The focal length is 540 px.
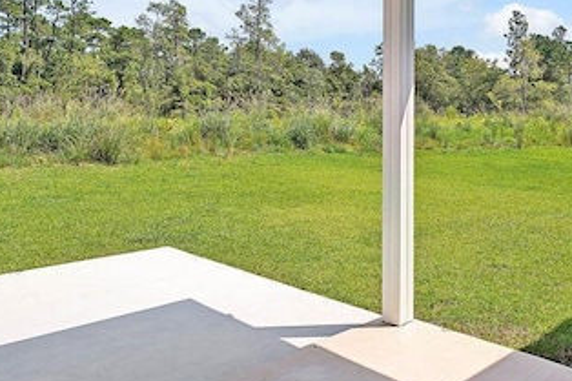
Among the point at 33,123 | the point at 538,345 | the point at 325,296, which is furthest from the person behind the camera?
the point at 33,123

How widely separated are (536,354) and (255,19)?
426 cm

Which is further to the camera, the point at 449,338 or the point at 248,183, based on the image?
the point at 248,183

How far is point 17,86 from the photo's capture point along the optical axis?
185 inches

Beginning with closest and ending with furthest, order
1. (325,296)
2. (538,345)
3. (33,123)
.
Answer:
(538,345)
(325,296)
(33,123)

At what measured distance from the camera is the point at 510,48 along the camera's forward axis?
447cm

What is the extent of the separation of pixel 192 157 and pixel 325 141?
1377mm

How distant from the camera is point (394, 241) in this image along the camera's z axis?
127 inches

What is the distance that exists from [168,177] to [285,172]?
118cm

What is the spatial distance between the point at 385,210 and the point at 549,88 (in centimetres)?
205

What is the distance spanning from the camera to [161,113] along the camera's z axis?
5366 mm

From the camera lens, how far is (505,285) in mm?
3713

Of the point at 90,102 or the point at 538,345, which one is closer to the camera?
the point at 538,345

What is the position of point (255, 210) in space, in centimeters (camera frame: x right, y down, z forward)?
(-29, 19, 549)

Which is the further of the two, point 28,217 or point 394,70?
point 28,217

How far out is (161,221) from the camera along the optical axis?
17.7 feet

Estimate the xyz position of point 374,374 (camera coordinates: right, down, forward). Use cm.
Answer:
(43, 87, 265)

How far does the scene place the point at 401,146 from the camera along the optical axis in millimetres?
3152

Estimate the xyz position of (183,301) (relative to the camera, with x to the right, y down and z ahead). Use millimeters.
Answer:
(-684, 737, 3792)

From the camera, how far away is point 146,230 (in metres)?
5.32

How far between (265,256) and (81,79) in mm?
2315

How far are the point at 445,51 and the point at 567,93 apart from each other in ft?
3.46

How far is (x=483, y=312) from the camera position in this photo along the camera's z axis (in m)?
3.39
